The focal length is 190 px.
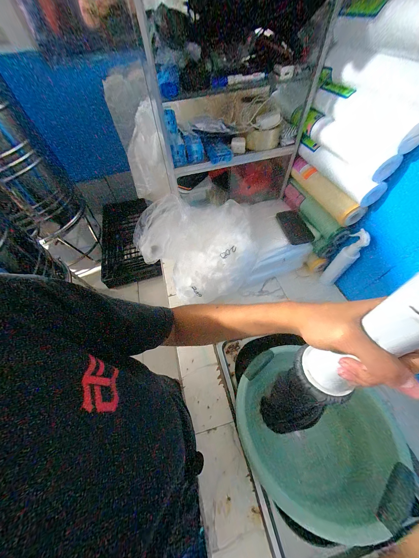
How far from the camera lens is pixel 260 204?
29.40 inches

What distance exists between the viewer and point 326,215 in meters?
0.581

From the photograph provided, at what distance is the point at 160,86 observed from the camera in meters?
0.478

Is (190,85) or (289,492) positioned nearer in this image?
(289,492)

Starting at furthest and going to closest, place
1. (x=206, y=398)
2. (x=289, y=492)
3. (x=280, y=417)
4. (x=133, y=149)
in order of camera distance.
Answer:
(x=133, y=149)
(x=206, y=398)
(x=280, y=417)
(x=289, y=492)

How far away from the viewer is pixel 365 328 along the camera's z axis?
0.153 metres

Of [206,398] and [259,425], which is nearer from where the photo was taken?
[259,425]

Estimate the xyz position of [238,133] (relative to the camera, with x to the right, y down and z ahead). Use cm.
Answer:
(8.3, -42.4, 55.4)

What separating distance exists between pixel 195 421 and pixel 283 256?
1.747ft

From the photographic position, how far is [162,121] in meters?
0.600

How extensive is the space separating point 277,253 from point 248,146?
1.096 ft

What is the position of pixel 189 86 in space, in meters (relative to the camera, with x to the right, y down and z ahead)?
(-0.056, -0.541, 0.533)

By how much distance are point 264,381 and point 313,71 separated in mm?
785

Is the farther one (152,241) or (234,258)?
(152,241)

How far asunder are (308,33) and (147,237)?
1.899 ft

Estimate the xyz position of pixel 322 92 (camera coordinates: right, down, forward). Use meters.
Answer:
(0.282, -0.467, 0.476)

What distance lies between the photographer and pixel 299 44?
1.373 ft

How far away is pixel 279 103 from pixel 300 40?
4.47 inches

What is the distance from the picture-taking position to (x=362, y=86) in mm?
405

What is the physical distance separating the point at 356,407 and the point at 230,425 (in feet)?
0.927

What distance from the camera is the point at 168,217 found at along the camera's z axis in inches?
21.26

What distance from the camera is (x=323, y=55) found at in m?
0.433

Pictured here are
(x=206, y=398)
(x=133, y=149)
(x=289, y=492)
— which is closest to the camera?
(x=289, y=492)
